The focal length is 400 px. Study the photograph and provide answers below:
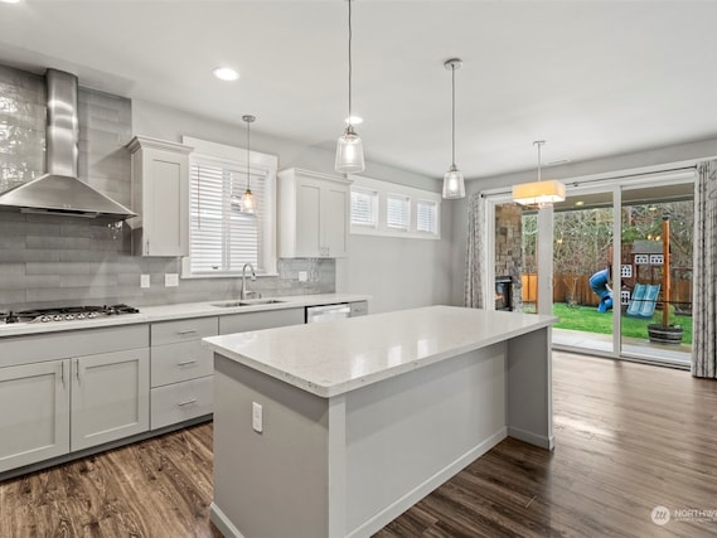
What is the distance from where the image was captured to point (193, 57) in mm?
2650

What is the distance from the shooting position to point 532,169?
6014 mm

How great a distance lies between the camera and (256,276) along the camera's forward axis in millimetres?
4124

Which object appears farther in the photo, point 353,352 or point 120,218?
point 120,218

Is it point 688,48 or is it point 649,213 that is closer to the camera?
point 688,48

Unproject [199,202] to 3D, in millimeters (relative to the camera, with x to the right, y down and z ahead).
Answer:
(-1539, -646, 3771)

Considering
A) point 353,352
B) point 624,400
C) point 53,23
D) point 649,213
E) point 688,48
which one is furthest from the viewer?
point 649,213

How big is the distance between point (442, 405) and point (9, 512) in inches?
93.4

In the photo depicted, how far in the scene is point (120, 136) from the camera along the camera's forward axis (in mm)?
3220

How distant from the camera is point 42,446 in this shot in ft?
7.67

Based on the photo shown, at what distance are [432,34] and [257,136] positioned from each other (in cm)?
230

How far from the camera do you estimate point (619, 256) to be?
17.5 ft

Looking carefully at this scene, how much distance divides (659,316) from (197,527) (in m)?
5.70

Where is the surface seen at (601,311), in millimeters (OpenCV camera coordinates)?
(3362, 594, 5659)

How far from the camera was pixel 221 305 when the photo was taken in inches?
138

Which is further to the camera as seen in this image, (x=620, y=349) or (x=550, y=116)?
(x=620, y=349)

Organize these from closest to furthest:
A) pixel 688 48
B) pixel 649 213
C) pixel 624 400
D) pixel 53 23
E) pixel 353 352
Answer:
pixel 353 352 < pixel 53 23 < pixel 688 48 < pixel 624 400 < pixel 649 213

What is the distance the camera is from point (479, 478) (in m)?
2.39

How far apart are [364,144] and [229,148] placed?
1.60 meters

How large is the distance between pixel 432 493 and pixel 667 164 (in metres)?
4.88

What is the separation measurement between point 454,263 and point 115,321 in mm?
5533

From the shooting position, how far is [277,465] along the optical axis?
61.9 inches

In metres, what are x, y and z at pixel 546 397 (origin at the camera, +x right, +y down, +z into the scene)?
(1.28, 0.88, 2.78)
